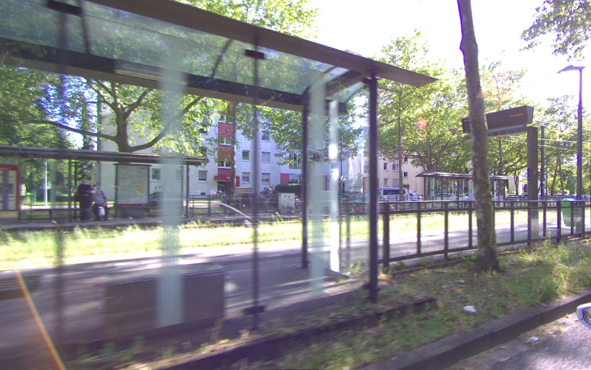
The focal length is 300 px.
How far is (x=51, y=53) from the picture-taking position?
6.07 feet

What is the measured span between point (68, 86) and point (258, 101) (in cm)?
132

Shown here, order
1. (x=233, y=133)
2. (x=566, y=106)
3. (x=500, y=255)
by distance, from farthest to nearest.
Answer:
(x=566, y=106), (x=233, y=133), (x=500, y=255)

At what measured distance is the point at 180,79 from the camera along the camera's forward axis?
2335mm

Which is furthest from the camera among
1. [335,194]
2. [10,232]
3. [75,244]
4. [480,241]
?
[10,232]

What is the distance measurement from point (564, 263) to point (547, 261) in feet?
1.14

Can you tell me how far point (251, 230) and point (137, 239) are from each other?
3.03m

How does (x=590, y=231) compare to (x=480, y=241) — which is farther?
(x=590, y=231)

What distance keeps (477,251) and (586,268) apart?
6.44 feet

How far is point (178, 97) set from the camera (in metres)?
2.29

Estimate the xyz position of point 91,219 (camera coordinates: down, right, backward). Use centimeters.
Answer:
(107, -717, -1055)

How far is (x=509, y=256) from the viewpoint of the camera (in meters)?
5.48

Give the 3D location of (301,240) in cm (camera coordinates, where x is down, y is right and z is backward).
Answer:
(138, 10, -815)

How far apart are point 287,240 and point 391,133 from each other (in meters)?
29.0

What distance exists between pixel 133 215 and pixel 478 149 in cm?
1229

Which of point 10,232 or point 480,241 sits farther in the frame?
point 10,232

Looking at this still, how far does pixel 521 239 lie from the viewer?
22.4ft

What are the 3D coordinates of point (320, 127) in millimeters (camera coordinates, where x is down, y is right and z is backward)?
(-558, 218, -2931)

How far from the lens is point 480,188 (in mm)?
4767

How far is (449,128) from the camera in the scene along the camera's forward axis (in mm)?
35650

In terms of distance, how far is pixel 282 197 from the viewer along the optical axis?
1538 cm

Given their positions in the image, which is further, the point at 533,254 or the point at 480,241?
the point at 533,254

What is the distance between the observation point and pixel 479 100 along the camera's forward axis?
475cm
